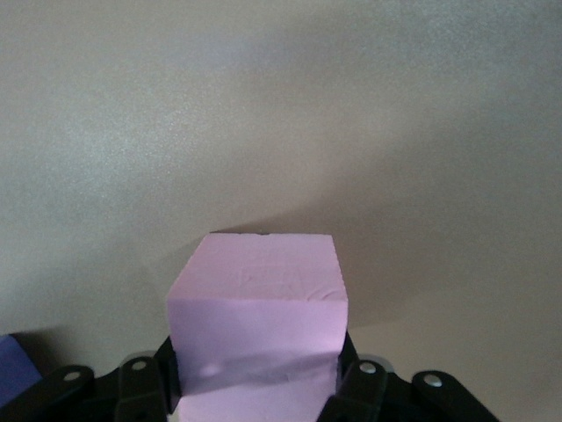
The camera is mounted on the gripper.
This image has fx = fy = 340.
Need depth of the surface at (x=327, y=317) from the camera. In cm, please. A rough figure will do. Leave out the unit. 12
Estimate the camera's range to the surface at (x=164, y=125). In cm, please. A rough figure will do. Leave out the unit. 16
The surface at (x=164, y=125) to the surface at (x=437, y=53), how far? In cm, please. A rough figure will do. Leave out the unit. 13
